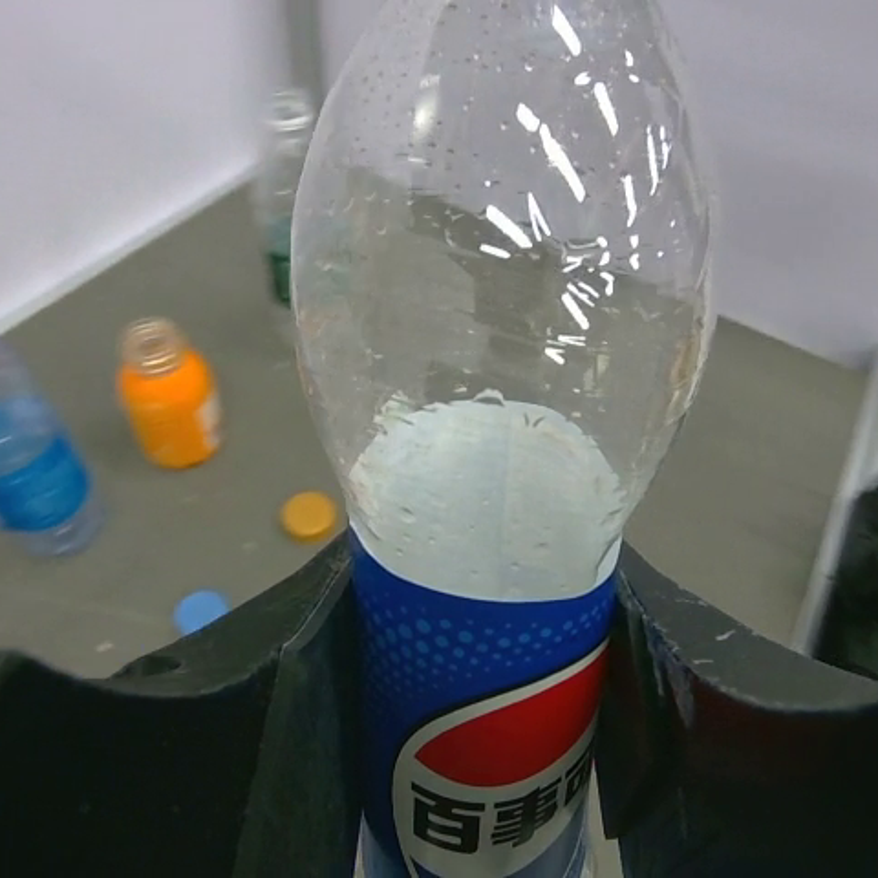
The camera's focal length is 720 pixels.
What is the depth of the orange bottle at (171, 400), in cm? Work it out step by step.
True size: about 11.6 cm
Opposite edges: (136, 323), (199, 461)
Apparent size = sqrt((199 - 136)^2 + (461 - 323)^2) = 152 px
Depth = focal length * true size / apparent size = 720 * 11.6 / 152 = 54.9 cm
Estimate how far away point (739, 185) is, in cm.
68.5
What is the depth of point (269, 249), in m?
0.571
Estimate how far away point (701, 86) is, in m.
0.648
